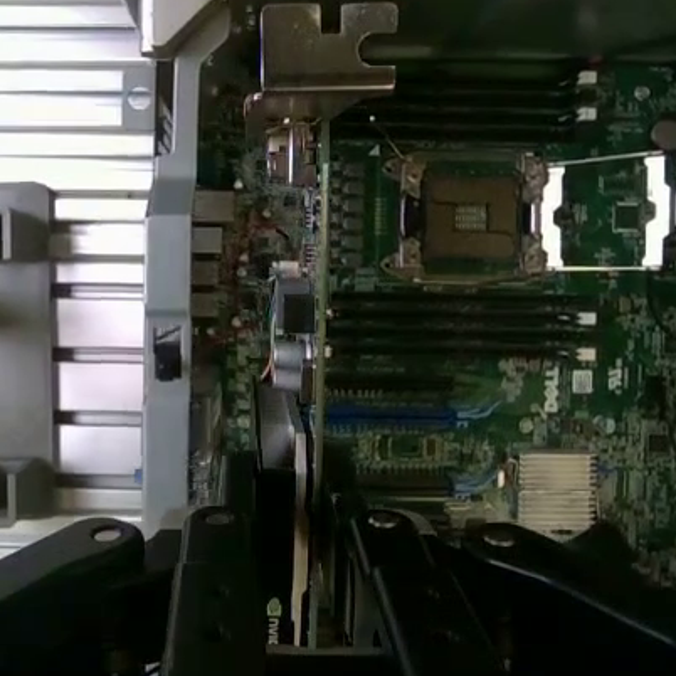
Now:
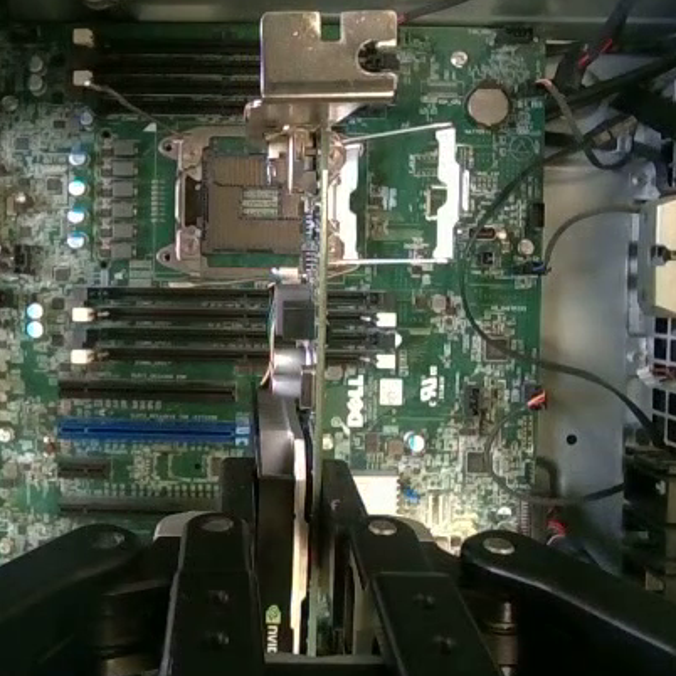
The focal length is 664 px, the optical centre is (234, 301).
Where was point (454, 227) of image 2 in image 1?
[663, 239]
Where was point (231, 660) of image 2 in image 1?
on the gripper
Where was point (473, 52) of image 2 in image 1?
[654, 87]
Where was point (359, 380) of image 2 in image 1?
[554, 372]
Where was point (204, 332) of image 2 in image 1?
[422, 329]
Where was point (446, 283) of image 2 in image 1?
[630, 287]
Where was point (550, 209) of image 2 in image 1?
out of view
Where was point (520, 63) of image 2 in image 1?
out of view
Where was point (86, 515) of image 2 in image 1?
hidden
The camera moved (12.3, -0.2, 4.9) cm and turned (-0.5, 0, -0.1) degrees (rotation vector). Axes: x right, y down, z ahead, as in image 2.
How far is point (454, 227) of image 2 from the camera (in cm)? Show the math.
Same point in image 1: (663, 239)
Lens distortion: small
Without the rotation = (663, 239) rotated by (0.5, 0, 0.1) degrees = (663, 234)
Parallax in x = 663 - 454 = 209 px
Pixels from centre = 663 - 234 = 429 px
Depth = (focal length * move right - pixels from centre * move ahead) / parallax = (664 * 12.3 - 429 * 4.9) / 209 = (8167.2 - 2102.1) / 209 = 6065.1 / 209 = 29.0 cm
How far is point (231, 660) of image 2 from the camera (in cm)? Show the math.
Same point in image 1: it moves with the camera, so can't triangulate
Estimated depth ≈ 7.2 cm
